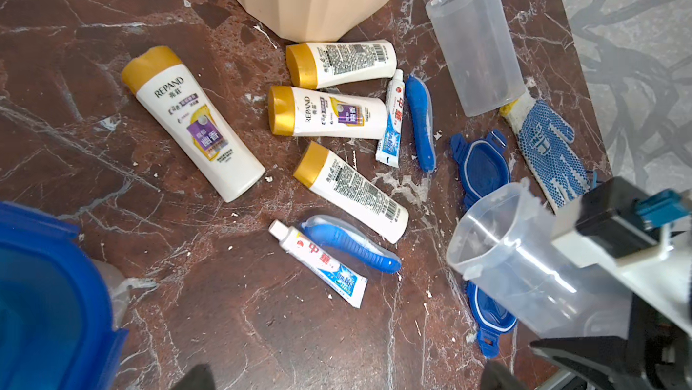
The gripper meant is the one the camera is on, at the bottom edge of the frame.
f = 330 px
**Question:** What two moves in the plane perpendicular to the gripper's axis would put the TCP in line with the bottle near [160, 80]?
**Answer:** 137mm left; 49mm up

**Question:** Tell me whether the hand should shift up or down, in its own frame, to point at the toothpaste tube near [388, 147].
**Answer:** Down

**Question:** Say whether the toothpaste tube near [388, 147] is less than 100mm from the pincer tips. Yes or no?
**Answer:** No

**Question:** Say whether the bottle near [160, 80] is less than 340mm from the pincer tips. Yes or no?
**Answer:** Yes

